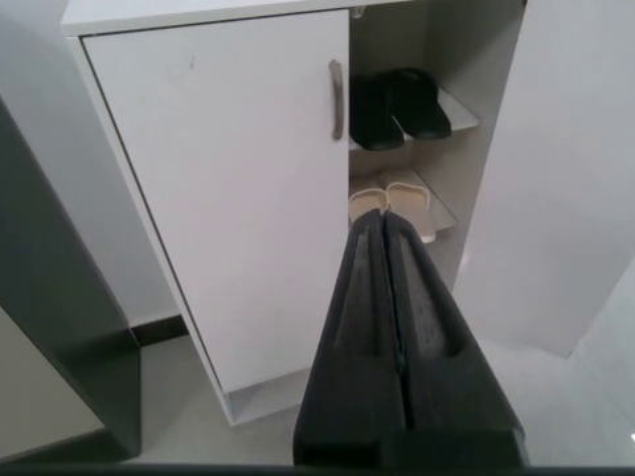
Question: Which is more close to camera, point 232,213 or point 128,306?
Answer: Point 232,213.

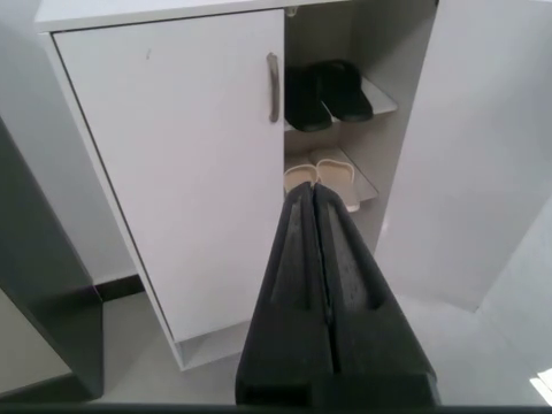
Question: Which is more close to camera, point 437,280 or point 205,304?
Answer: Point 205,304.

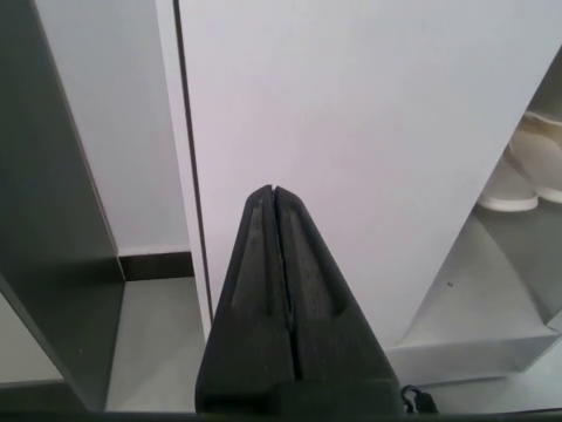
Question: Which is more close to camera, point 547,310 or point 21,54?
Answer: Point 21,54.

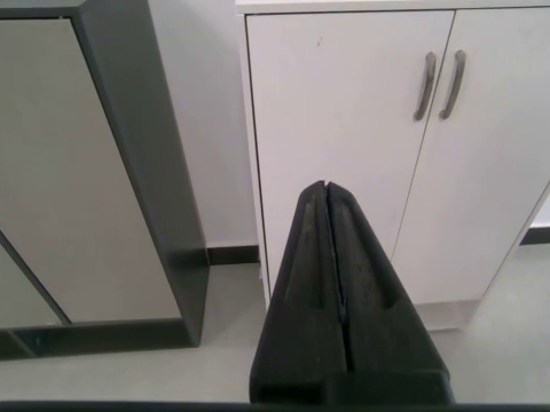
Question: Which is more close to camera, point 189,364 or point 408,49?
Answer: Point 408,49.

